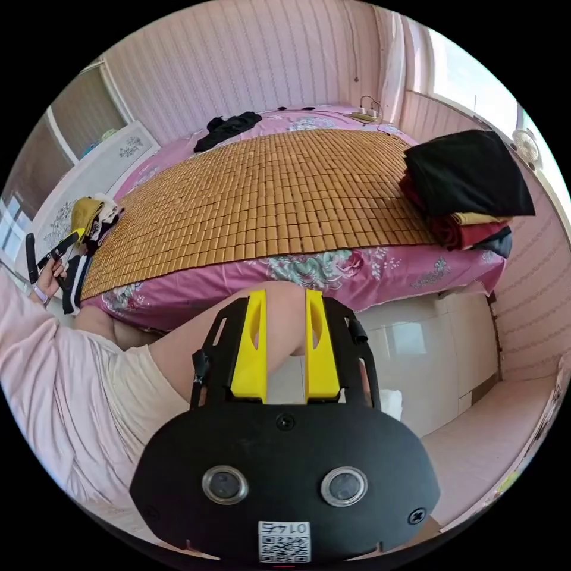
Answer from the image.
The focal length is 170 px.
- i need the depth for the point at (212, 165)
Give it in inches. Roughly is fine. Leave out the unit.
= 26
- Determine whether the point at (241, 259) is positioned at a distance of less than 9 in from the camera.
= nope
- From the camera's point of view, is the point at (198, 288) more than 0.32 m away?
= yep
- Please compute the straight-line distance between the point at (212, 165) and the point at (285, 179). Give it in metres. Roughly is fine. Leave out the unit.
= 0.49
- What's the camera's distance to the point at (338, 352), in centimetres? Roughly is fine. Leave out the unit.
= 7
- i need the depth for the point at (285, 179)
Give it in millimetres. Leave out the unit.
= 508
